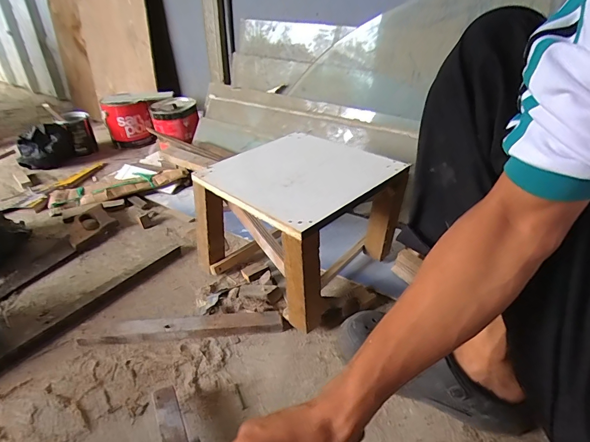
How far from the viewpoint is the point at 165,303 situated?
677 millimetres

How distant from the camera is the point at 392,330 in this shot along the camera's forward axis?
1.036ft

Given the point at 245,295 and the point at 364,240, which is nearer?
the point at 245,295

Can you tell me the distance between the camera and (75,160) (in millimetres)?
1124

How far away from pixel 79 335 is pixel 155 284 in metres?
0.16

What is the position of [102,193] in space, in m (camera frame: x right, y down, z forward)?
(-0.495, -0.071, 0.935)

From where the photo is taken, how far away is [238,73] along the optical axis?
1184 mm

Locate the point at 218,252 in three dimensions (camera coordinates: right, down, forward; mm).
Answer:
(-152, 62, 723)

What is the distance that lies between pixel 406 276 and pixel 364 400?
0.45m

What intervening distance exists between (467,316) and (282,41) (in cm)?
102.0

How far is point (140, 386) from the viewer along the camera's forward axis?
0.55 metres

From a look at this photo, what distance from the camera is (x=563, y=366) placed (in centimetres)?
35.0

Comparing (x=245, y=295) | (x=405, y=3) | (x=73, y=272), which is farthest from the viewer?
(x=405, y=3)

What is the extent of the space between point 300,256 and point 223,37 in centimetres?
99.6

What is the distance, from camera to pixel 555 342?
35.8cm

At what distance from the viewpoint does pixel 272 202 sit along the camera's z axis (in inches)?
22.26

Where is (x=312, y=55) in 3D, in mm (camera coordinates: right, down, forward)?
(50, -486, 1066)

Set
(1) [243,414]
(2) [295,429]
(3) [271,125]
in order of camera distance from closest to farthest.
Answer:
(2) [295,429], (1) [243,414], (3) [271,125]

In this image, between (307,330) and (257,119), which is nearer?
(307,330)

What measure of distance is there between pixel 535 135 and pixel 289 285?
391 mm

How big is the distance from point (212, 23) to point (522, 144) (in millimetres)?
1181

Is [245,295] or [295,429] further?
[245,295]

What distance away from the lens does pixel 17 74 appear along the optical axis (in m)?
1.71
